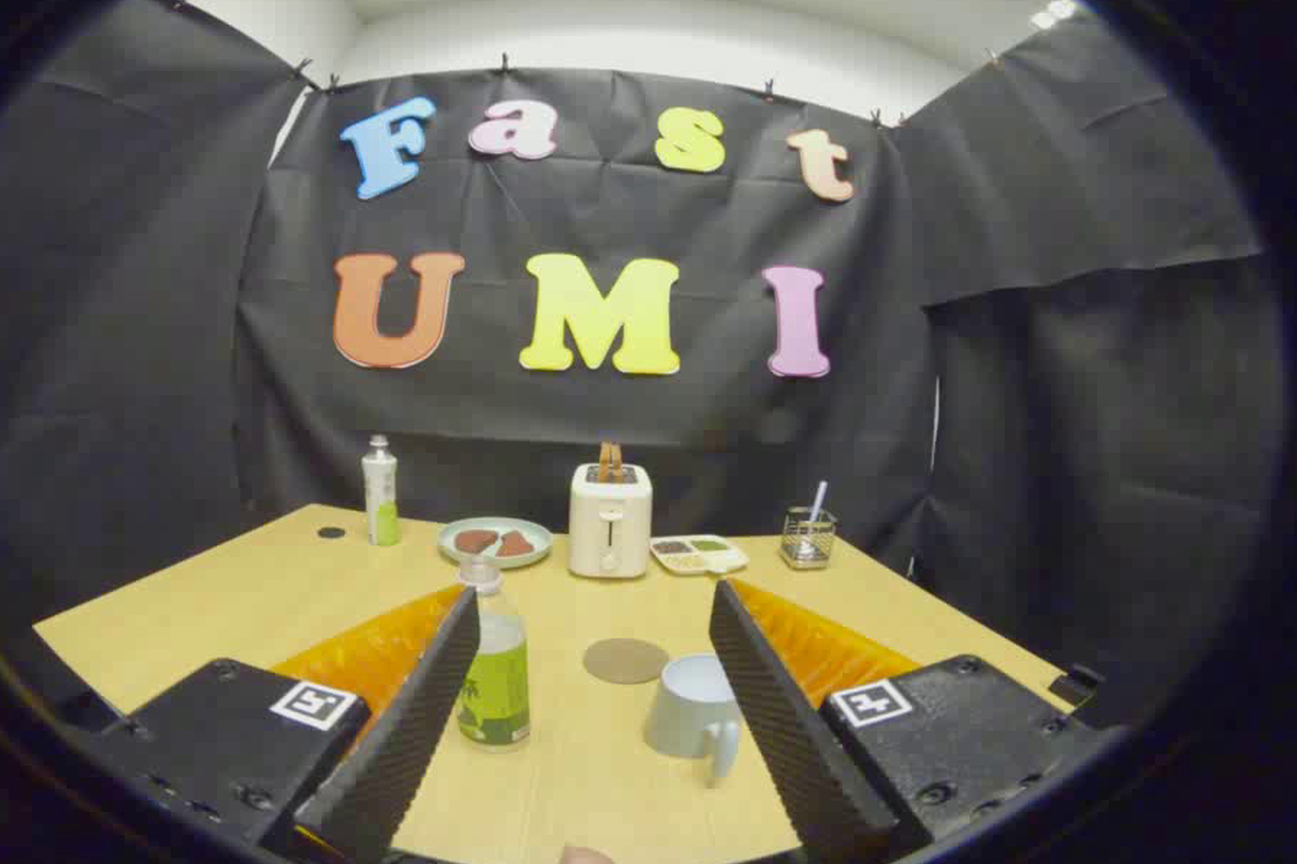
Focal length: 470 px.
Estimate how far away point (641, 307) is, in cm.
100.2
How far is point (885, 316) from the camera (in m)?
1.034
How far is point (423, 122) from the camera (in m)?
0.971
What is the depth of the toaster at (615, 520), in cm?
69.9
